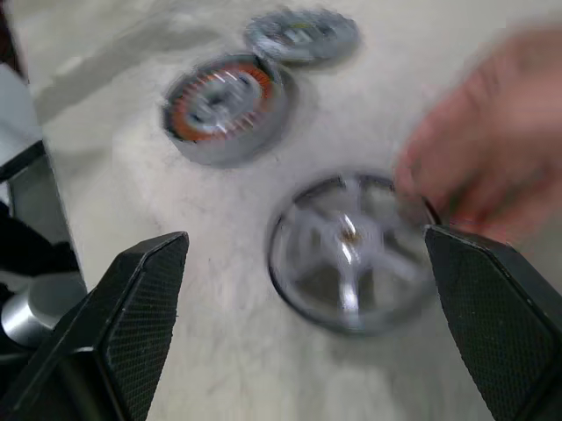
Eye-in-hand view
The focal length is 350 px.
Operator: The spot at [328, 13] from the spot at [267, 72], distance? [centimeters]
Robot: 8.9 cm
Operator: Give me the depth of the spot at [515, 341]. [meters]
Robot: 0.064 m
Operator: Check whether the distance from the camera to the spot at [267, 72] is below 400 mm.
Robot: yes
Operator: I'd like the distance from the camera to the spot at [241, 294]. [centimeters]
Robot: 18.7 cm
